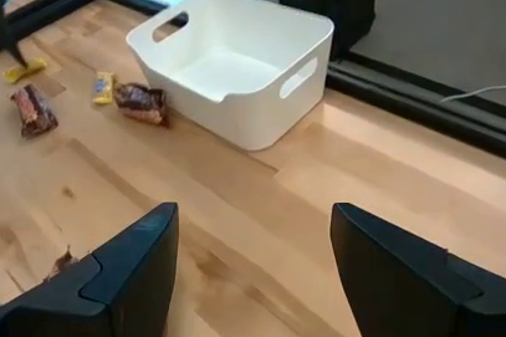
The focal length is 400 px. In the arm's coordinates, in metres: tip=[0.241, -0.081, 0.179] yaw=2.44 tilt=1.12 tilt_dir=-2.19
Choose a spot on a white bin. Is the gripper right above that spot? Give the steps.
White bin: at (238, 65)
Spot straight below the gripper: below the image
Gap right in the image ≈ -0.030 m
Gap up in the image ≈ 0.367 m
Image right, in the arm's axes = (cos(yaw), sin(yaw)) = (cos(2.44), sin(2.44)) = (-0.764, 0.645)
Image up, in the arm's axes = (-sin(yaw), cos(yaw)) = (-0.645, -0.764)
Move = gap right * image right + gap up * image up = -0.030 * (-0.764, 0.645) + 0.367 * (-0.645, -0.764) = (-0.214, -0.300) m
New position = tip + move = (0.241, -0.081) + (-0.214, -0.300) = (0.027, -0.381) m
Distance to move = sqrt((-0.214)^2 + (-0.300)^2) = 0.369 m
Lined up (within 0.02 m)? 0.369 >= 0.02, so no
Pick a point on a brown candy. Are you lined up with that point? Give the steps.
Brown candy: at (138, 100)
Spot straight below the gripper: below the image
Gap right in the image ≈ -0.139 m
Gap up in the image ≈ 0.292 m
Image right, in the arm's axes = (cos(yaw), sin(yaw)) = (cos(2.44), sin(2.44)) = (-0.764, 0.645)
Image up, in the arm's axes = (-sin(yaw), cos(yaw)) = (-0.645, -0.764)
Move = gap right * image right + gap up * image up = -0.139 * (-0.764, 0.645) + 0.292 * (-0.645, -0.764) = (-0.082, -0.313) m
New position = tip + move = (0.241, -0.081) + (-0.082, -0.313) = (0.159, -0.394) m
Distance to move = sqrt((-0.082)^2 + (-0.313)^2) = 0.324 m
Lined up (within 0.02 m)? 0.324 >= 0.02, so no
